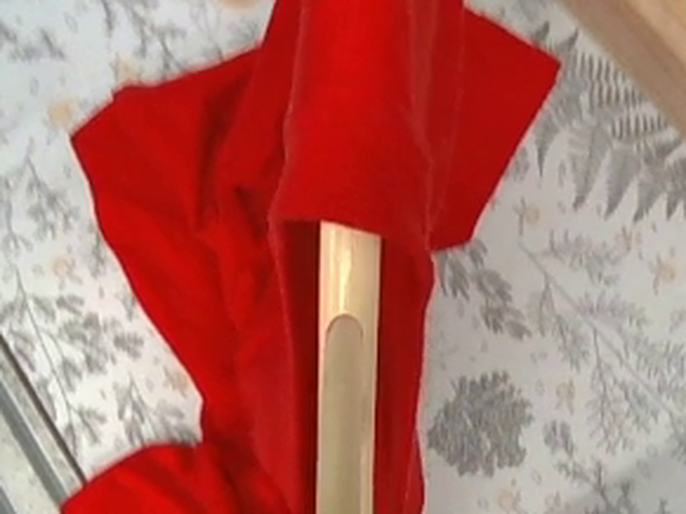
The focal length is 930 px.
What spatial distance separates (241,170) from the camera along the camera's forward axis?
522 millimetres

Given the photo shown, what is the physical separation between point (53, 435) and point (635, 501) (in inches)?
13.39

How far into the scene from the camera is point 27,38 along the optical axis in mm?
580

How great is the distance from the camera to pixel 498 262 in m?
0.558

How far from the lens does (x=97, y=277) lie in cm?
54.5

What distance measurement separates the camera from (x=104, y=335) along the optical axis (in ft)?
1.761

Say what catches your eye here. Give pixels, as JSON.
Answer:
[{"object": "red cloth", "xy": [366, 69]}]

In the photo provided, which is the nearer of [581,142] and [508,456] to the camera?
[508,456]

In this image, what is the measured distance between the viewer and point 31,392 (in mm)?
527

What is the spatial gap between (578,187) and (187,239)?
0.237m

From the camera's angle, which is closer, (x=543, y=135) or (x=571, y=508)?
(x=571, y=508)

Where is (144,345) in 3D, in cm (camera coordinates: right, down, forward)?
(-11.5, 5.2, 53.6)

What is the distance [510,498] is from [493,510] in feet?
0.039

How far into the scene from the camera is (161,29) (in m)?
0.585

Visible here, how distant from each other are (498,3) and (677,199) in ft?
0.540

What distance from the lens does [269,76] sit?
20.67 inches

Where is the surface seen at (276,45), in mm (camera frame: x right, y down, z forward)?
(-37, -115, 529)
